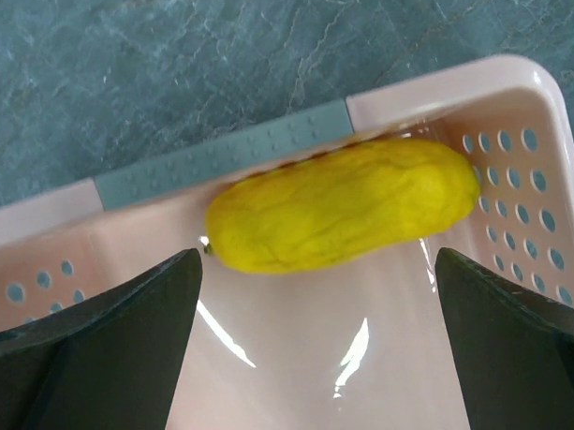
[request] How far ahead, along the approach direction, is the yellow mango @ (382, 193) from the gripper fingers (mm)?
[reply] 26mm
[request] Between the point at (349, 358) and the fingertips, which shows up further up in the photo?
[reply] the fingertips
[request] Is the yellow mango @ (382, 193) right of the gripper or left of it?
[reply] right
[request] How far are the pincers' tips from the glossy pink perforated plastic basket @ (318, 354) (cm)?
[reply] 9.1cm
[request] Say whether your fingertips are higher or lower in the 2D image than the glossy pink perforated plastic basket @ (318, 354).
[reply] higher
